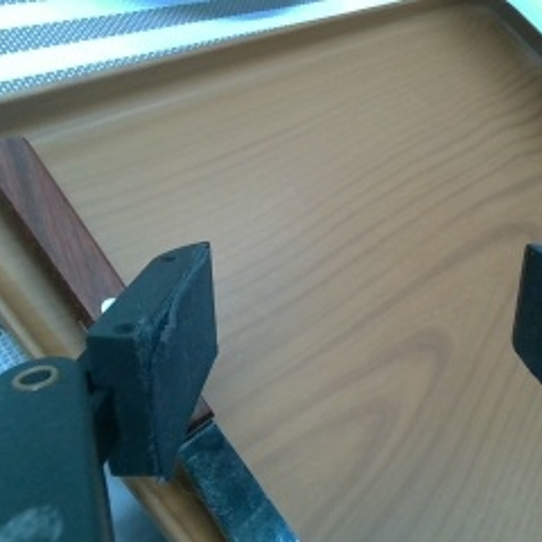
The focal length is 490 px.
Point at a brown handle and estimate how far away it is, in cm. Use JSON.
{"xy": [5, 161], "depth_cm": 13.5}
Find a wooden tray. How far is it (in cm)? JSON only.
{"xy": [380, 143], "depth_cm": 22.5}
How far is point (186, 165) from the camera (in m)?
0.171
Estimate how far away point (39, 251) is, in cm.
12.9
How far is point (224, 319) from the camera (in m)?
0.149
